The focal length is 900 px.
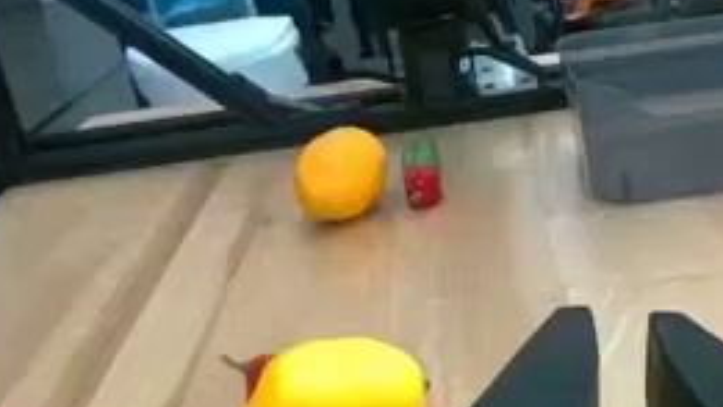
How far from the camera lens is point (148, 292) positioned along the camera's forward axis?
560 mm

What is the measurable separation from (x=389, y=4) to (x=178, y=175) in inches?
8.46

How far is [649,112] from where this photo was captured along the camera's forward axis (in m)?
0.52

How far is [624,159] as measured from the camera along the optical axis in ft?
1.75

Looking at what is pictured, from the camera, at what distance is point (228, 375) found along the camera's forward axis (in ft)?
1.50

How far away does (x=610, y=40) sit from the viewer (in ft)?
1.95

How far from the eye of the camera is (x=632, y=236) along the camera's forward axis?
0.50 metres

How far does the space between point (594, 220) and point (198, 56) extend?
14.92 inches

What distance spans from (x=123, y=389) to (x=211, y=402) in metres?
0.06

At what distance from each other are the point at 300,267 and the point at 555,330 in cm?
45.9

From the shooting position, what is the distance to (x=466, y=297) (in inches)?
18.83

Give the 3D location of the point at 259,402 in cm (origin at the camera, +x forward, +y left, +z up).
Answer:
(36.1, 3.7, -7.7)

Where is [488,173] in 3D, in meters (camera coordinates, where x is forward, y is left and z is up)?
(0.630, -0.091, 0.021)

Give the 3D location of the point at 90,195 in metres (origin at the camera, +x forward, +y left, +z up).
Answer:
(0.738, 0.201, 0.007)

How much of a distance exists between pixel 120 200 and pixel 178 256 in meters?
0.14

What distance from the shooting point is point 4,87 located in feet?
2.59

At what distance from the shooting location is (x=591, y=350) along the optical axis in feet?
0.30
